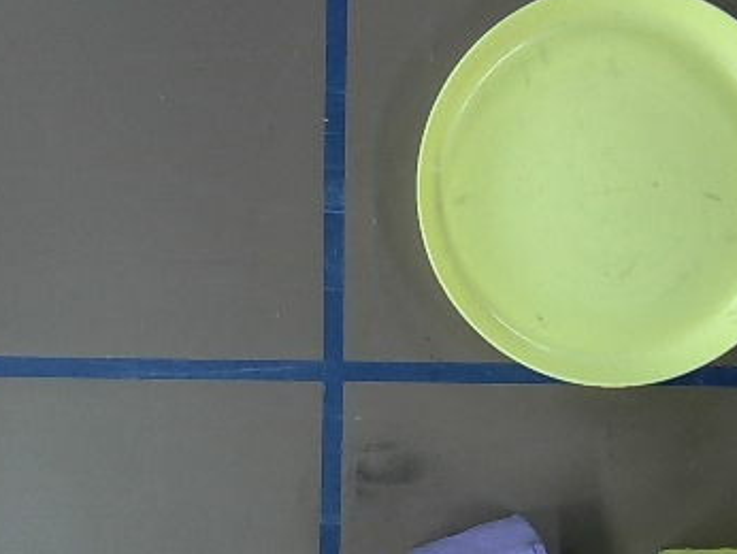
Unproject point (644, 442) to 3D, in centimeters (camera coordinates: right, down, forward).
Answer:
(13.3, 8.0, 47.2)

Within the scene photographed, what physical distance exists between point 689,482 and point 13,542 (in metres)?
0.329

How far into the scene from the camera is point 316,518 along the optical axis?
1.541ft

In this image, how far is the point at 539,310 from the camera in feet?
1.536

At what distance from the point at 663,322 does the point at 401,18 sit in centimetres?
18.9

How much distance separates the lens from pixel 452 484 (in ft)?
1.543

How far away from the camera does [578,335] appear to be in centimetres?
46.6

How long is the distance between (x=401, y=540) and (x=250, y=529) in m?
0.074

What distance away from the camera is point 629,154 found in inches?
18.54

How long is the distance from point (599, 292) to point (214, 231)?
18.5 cm

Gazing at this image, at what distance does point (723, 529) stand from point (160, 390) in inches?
11.04

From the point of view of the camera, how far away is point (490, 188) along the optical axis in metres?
0.470

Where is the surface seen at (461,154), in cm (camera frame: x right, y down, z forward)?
(4.3, -5.7, 46.9)

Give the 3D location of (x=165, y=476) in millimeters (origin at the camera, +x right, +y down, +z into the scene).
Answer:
(-99, 96, 470)

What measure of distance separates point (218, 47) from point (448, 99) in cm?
11.1

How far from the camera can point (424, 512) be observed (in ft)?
1.542

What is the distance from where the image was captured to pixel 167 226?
47.2cm

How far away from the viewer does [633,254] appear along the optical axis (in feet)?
1.542
